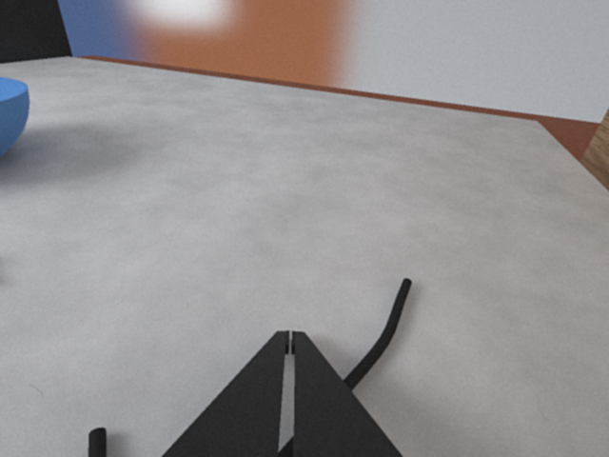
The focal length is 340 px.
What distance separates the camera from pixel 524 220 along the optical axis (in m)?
0.274

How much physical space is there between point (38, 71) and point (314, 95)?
496 mm

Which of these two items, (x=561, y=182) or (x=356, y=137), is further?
(x=356, y=137)

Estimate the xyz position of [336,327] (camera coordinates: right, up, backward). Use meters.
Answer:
(0.016, -0.049, -0.168)

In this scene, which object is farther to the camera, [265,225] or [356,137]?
[356,137]

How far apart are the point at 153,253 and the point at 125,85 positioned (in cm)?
49.2

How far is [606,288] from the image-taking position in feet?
0.683

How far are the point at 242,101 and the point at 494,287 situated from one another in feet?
1.499

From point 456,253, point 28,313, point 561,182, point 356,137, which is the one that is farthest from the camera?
point 356,137

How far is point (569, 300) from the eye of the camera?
197 millimetres

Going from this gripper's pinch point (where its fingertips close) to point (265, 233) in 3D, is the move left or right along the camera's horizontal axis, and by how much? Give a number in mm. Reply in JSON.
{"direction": "left", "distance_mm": 20}

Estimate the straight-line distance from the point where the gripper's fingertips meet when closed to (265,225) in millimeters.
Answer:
100

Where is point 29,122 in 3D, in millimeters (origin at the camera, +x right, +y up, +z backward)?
(-310, 120, -387)

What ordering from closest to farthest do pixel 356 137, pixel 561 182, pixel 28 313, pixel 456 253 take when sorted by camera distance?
pixel 28 313, pixel 456 253, pixel 561 182, pixel 356 137

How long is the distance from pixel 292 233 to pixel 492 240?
0.143m

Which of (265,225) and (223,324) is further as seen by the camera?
(265,225)

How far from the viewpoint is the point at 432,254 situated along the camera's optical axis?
0.740 feet

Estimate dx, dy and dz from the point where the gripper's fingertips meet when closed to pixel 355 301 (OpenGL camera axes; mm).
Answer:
(34, 10, -26)

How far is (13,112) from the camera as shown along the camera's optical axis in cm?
26.8

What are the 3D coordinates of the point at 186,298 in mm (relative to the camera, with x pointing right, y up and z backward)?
(-62, -36, -178)

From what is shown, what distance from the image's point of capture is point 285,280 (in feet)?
0.639

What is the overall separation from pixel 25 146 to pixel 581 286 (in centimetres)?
46.8

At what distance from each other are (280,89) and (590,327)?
58.2cm

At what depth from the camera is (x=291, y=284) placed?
0.192 m

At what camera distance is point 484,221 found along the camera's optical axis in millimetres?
268

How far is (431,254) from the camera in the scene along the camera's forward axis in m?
0.226
